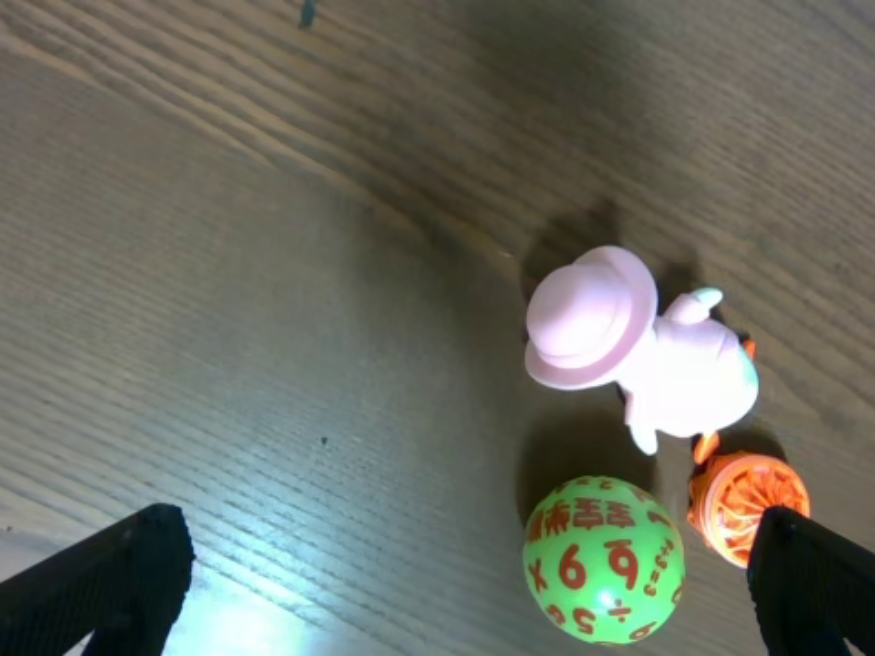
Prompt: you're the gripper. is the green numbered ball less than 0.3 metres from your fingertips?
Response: yes

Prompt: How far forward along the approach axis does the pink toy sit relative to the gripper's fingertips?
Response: around 0.148 metres

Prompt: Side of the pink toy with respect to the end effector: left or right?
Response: right

